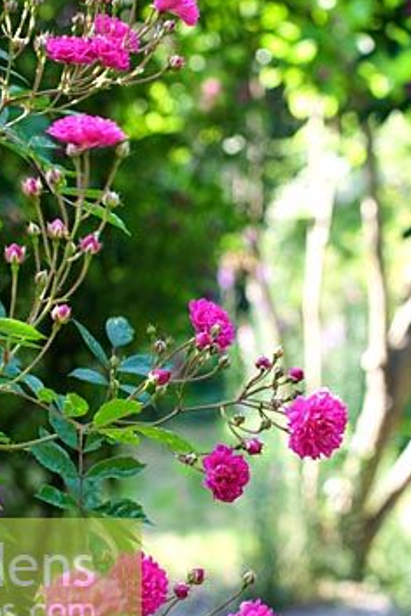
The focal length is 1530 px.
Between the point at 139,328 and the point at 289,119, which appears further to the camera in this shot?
the point at 289,119

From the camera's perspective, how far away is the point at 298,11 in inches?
146

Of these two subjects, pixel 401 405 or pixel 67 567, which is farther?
pixel 401 405

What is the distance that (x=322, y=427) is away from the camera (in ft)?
3.86

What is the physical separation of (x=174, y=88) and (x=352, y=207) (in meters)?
3.28

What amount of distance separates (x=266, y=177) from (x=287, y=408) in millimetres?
2949

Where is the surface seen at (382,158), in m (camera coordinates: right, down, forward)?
(0.71, -0.60, 6.17)

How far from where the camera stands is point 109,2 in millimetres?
1231

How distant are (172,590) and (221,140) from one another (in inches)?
105

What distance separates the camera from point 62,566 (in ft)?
4.15

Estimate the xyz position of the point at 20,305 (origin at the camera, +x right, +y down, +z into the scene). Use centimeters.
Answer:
(-22, 0, 179)

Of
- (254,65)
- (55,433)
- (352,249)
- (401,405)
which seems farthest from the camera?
(352,249)

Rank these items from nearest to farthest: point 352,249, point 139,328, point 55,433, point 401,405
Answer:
point 55,433 < point 139,328 < point 401,405 < point 352,249

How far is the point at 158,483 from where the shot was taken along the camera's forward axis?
7.79 m

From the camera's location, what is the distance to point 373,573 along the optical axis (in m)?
5.68

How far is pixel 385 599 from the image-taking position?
5443 millimetres

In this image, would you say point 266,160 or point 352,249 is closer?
point 266,160

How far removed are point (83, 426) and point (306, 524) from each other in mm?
4379

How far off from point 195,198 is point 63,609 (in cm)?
251

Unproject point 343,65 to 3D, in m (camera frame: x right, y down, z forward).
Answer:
(0.38, -0.67, 4.21)

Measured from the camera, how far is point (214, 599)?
5363mm

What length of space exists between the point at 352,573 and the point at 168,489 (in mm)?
1712

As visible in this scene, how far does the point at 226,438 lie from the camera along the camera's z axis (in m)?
7.00
